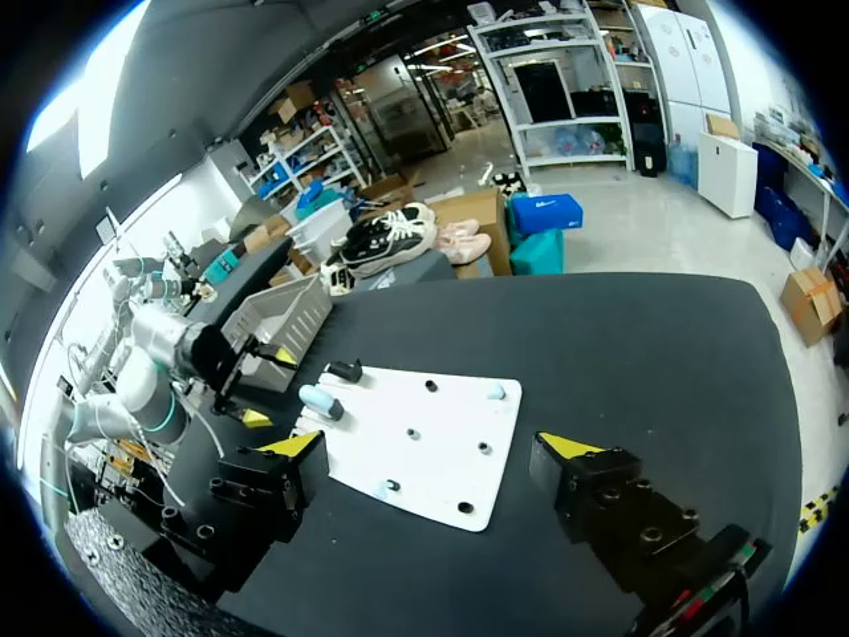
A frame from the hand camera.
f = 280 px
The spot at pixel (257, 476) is 22.0 centimetres above the table.
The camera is 26.6 centimetres above the table.
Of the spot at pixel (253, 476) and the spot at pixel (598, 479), the spot at pixel (253, 476) is higher.
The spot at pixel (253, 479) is 22.0 centimetres above the table.
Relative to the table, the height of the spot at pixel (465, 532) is 0.0 centimetres.
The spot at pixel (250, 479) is 22.0 centimetres above the table.
